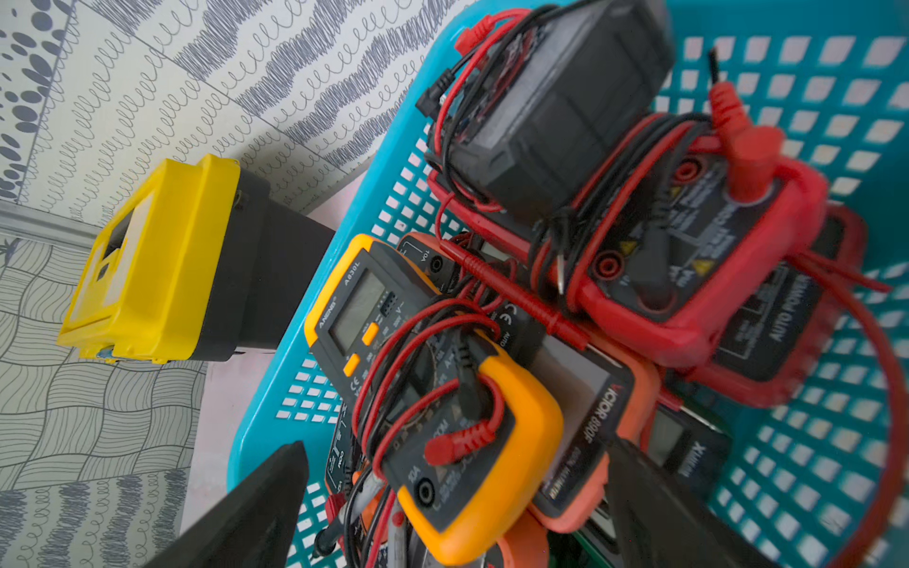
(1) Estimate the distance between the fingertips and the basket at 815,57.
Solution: 0.175 metres
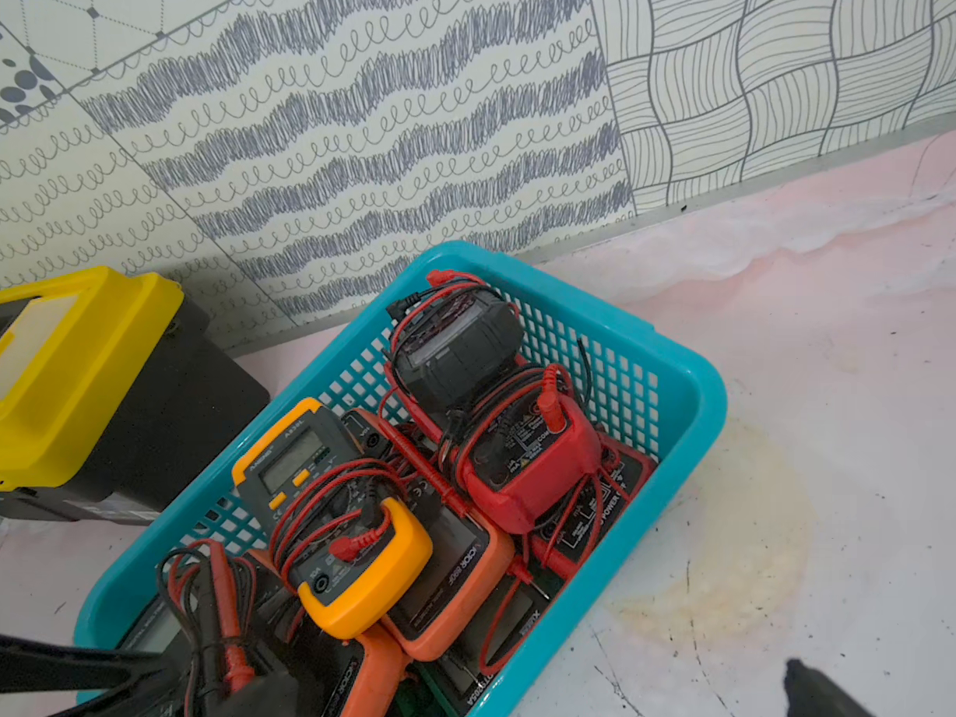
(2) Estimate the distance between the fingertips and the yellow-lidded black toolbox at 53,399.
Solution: 0.433 metres
